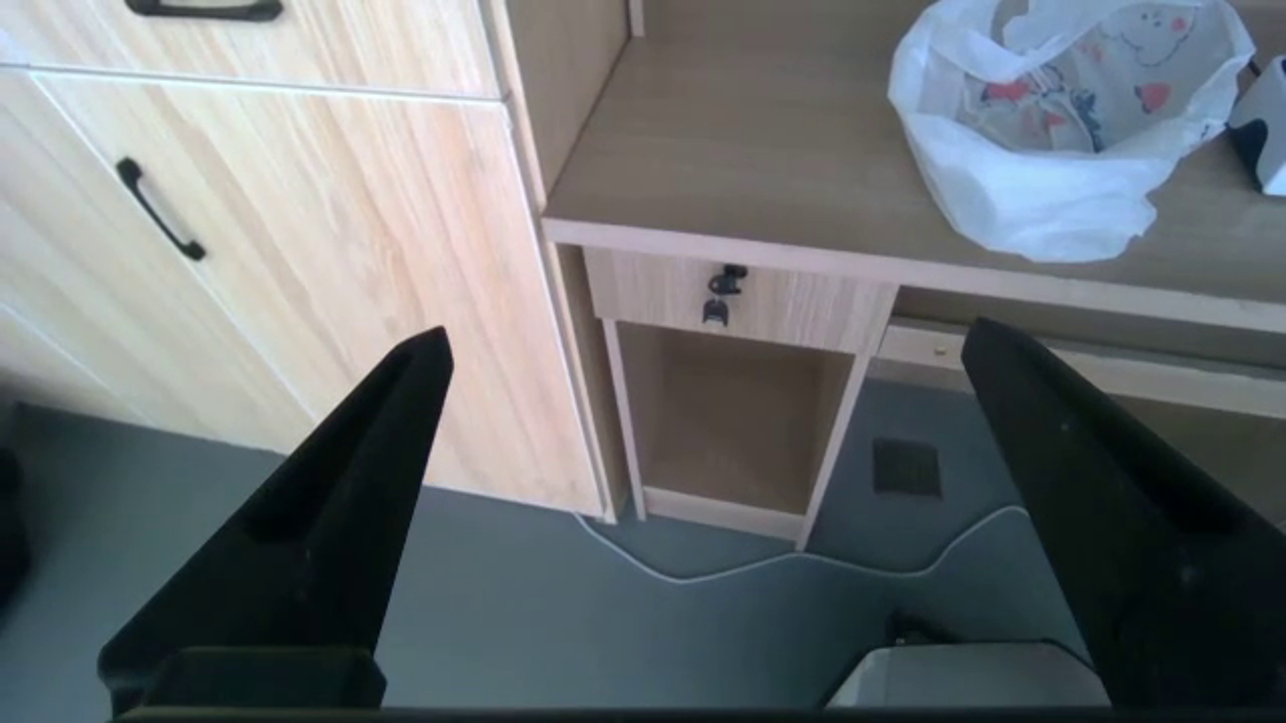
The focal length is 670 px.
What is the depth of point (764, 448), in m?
1.066
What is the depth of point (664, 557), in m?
1.100
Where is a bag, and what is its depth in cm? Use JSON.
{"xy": [1055, 119], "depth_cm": 62.9}
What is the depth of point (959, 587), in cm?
104.8
